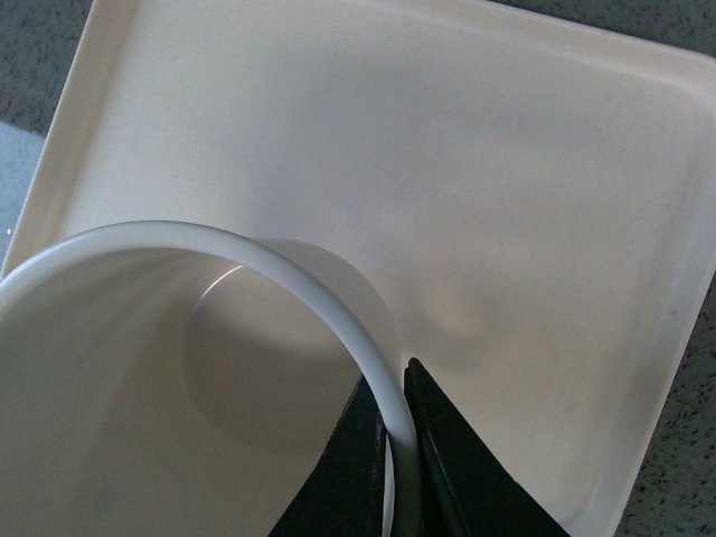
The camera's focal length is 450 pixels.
**please estimate depth for the spot at pixel (544, 162)
Measure in metres.**
~0.198 m.

**please estimate depth for the spot at pixel (586, 133)
Measure in metres.**
~0.196 m.

**please estimate depth for the spot at pixel (461, 21)
Measure in metres.**
~0.207 m.

**please estimate depth for the spot at pixel (538, 355)
Measure in metres.**
~0.193 m.

**please estimate depth for the spot at pixel (451, 298)
Measure in metres.**
~0.199 m.

**please estimate depth for the spot at pixel (689, 430)
Measure in metres.**
~0.184 m.

**How far is the spot at pixel (572, 433) from me, looking through this camera in metres?**
~0.189 m.

